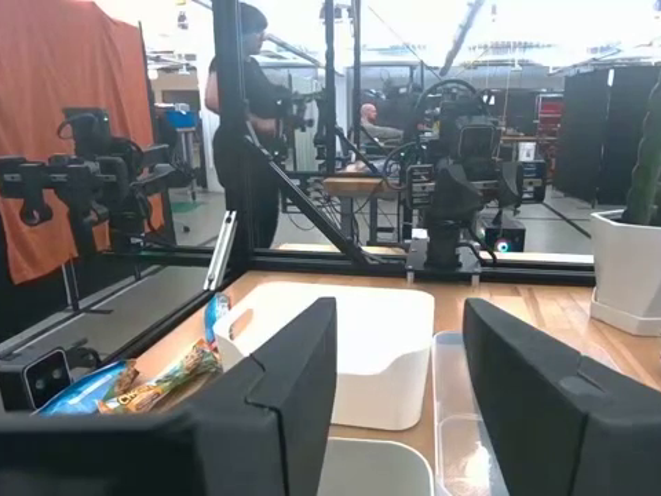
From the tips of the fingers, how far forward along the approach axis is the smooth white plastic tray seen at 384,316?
It's 34.4 cm.
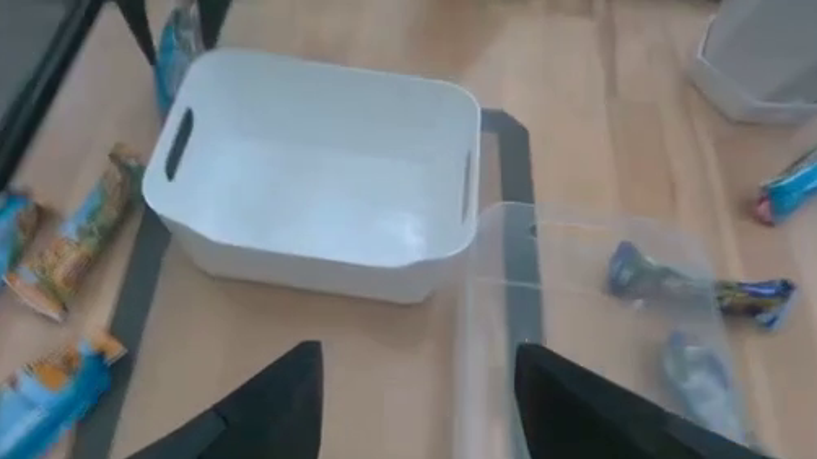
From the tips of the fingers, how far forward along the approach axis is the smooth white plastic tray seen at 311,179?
It's 32.0 cm.
